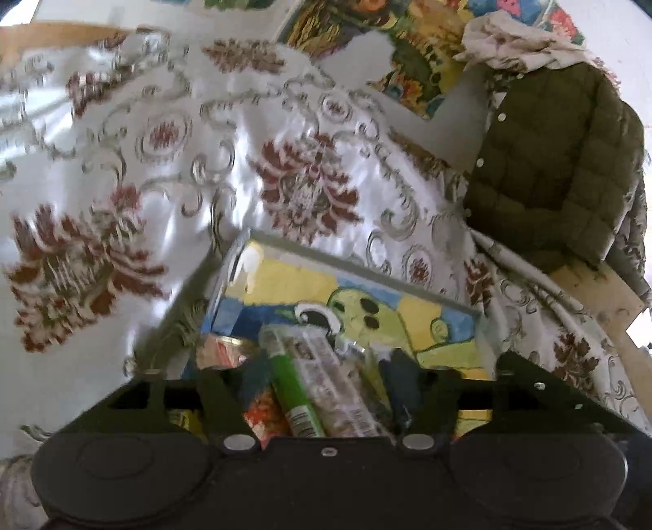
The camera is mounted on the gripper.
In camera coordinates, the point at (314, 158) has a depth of 40.3 cm.
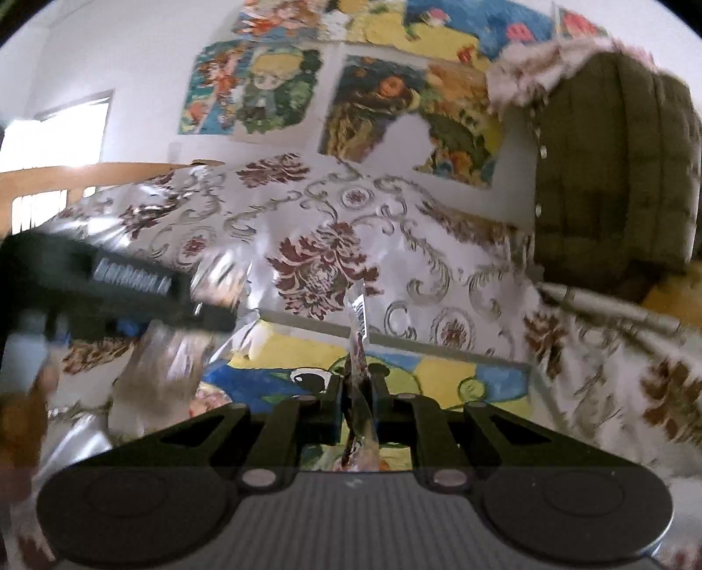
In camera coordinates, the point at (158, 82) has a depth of 87.2 cm.
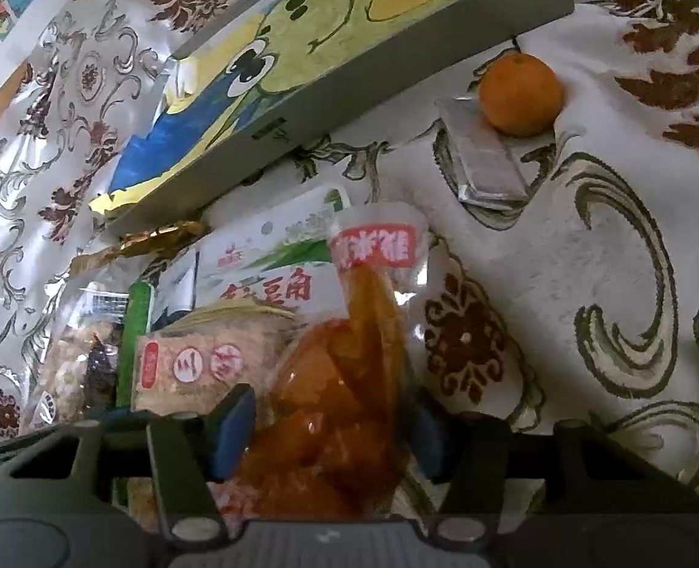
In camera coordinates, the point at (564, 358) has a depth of 11.9 cm.
